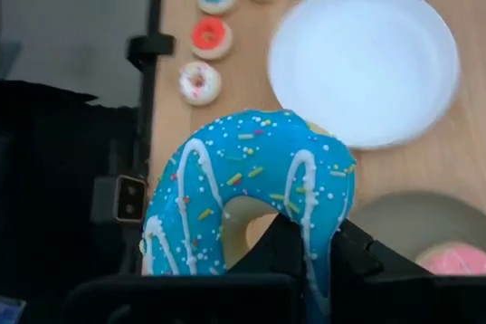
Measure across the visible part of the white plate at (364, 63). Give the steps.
Real size ≈ 18.8 cm
Edge pixels: (269, 74), (458, 74)
Apparent size = 458 − 269 = 189 px
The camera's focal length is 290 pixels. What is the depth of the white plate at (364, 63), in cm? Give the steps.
Depth = focal length × real size / apparent size = 290 × 18.8 / 189 = 28.8 cm
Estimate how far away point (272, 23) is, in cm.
34.5
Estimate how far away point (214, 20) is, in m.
0.332
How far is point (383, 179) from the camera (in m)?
0.290
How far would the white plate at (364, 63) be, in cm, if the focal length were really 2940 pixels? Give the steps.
Depth = focal length × real size / apparent size = 2940 × 18.8 / 189 = 292.4 cm
